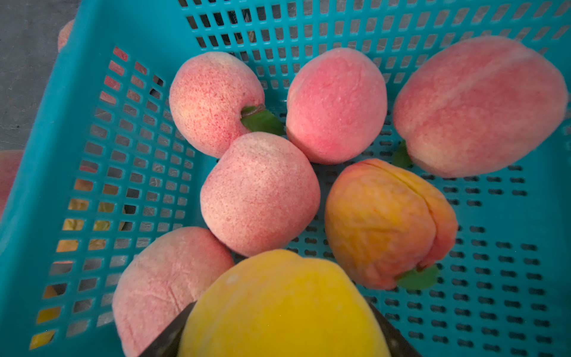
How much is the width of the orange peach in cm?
about 6.6 centimeters
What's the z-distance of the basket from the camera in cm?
about 10.7 centimeters
